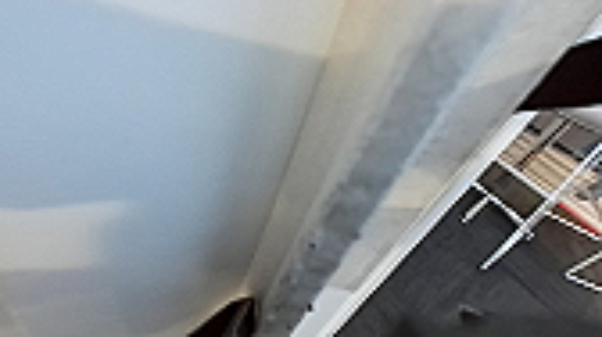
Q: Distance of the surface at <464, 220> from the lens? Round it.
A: 1.8 m
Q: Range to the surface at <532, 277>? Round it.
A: 1.6 m
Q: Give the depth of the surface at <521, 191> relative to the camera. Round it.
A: 2.1 m
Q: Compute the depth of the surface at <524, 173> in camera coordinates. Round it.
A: 1.7 m
